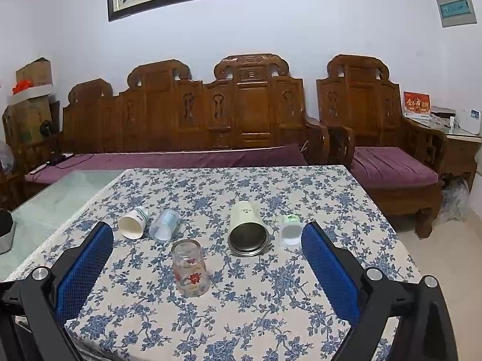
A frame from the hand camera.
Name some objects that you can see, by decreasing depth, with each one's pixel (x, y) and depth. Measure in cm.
1. cardboard box: [38, 72], 174.2 cm
2. cardboard box: [25, 118], 161.5 cm
3. wooden sofa: [252, 101], 154.4 cm
4. wooden armchair: [397, 159], 104.6 cm
5. clear plastic cup: [162, 229], 57.4 cm
6. white paper cup: [132, 225], 57.3 cm
7. white paper cup: [248, 236], 50.5 cm
8. white paper cup: [291, 227], 48.9 cm
9. clear glass jar: [192, 279], 37.6 cm

